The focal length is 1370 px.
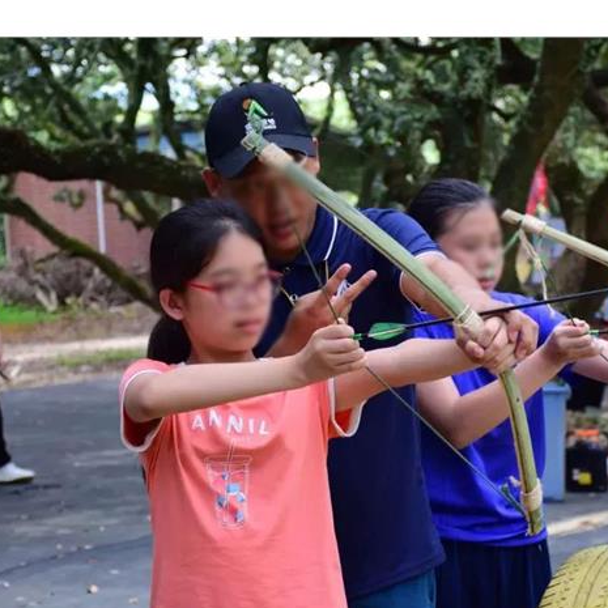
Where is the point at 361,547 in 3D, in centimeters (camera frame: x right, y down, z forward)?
(10, 44, 247)

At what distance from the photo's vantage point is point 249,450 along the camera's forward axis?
7.06 ft

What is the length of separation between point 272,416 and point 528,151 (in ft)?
20.5

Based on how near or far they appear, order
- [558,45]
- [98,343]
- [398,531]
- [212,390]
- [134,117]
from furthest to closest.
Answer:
1. [98,343]
2. [134,117]
3. [558,45]
4. [398,531]
5. [212,390]

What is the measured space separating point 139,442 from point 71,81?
977cm

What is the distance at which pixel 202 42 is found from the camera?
1102 centimetres

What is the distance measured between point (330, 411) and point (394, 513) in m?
0.35

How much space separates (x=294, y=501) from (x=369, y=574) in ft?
1.22

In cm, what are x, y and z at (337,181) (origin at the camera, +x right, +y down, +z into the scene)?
(23, -82, 915)

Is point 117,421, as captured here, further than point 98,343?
No

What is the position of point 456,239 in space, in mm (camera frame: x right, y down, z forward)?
(305, -128, 2731)

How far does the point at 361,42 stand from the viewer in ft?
31.5

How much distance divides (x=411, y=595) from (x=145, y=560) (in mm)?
4456

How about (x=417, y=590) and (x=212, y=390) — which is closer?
(x=212, y=390)

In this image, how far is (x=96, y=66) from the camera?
39.2 ft

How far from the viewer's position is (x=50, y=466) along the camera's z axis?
33.8ft

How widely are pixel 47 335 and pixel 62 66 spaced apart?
1209 centimetres

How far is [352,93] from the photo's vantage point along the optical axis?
29.7 feet

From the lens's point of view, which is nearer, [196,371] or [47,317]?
[196,371]

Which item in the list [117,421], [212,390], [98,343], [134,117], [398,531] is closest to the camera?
[212,390]

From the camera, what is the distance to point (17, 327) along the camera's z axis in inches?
936

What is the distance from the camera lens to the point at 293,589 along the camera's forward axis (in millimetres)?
2118

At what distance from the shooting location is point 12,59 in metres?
11.1
